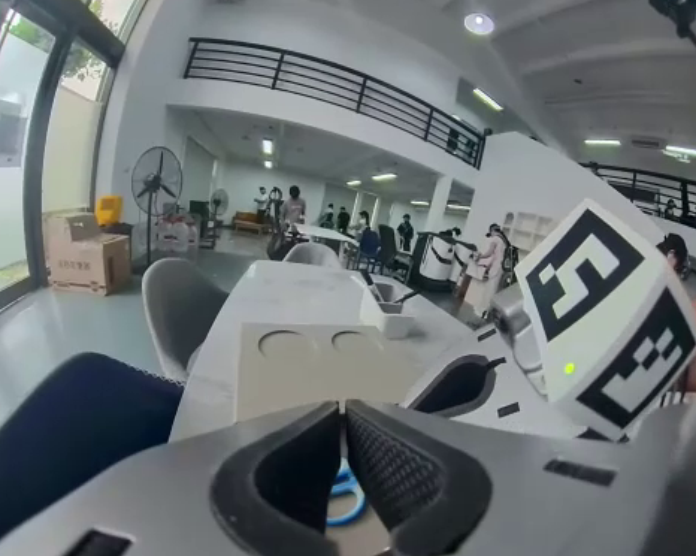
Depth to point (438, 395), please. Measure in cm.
About 16.0 centimeters.
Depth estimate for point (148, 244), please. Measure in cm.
Depth: 207.6 centimeters.
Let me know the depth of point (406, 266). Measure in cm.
Roughly 356.4 centimeters.
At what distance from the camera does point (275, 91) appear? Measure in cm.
Estimated at 280.0 centimeters.
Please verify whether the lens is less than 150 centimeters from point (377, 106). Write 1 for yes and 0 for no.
0
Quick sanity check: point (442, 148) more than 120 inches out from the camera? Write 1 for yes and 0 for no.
1
